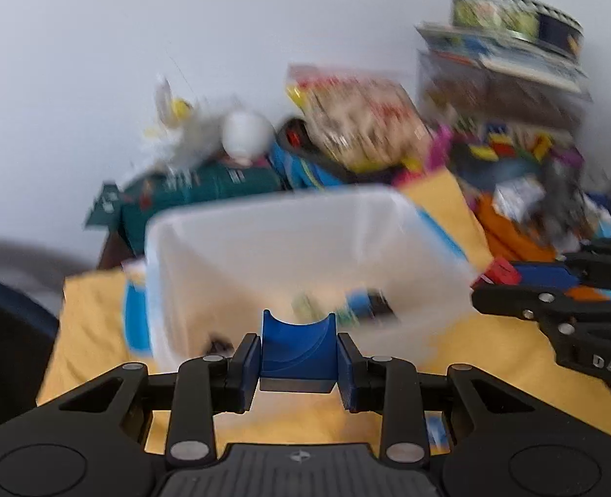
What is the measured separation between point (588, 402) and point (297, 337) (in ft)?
1.289

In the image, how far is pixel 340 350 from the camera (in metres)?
0.122

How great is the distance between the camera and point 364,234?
0.403 meters

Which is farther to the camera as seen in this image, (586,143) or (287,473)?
(586,143)

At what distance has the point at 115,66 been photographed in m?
0.524

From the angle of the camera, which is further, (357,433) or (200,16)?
(200,16)

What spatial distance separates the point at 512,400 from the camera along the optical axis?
7.4 cm

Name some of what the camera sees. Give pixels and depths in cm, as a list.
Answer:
- yellow cloth-covered table (91, 319): 34.5 cm
- translucent plastic storage bin (297, 245): 38.3 cm

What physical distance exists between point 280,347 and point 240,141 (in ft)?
1.634

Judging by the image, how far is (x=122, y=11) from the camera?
0.470 metres

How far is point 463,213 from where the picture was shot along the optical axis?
1.678 ft

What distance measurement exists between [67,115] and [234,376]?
668 mm

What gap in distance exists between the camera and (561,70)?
425mm

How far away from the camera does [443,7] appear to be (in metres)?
0.611

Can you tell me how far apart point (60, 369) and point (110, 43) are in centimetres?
53.0

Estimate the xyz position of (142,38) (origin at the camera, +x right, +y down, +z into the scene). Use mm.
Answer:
(-280, -367, 513)

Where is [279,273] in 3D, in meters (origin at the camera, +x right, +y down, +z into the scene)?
(-0.028, 0.027, 0.398)
